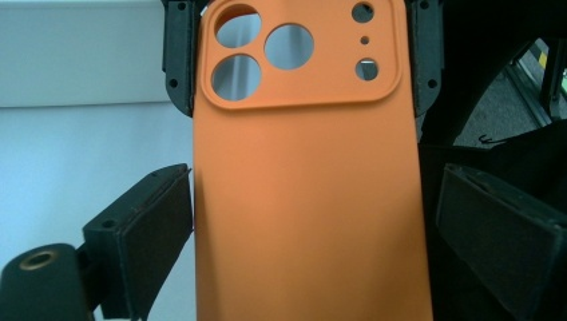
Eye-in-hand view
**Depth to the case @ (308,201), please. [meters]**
about 0.084m

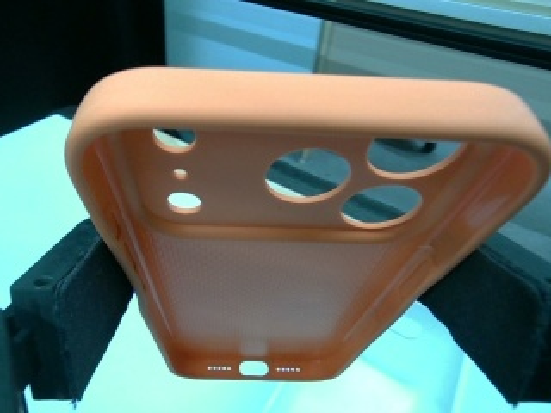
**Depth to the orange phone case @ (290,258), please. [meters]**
about 0.088m

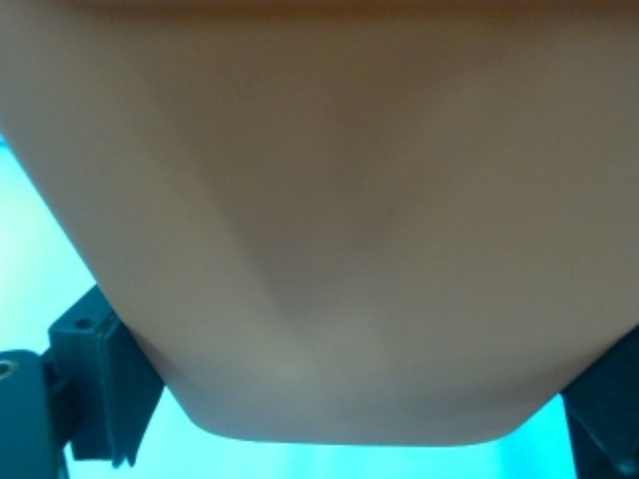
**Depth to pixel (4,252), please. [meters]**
about 0.223m

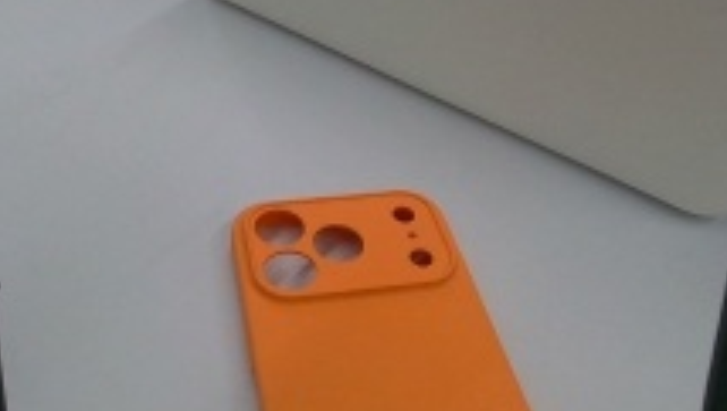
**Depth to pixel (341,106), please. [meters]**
about 0.314m

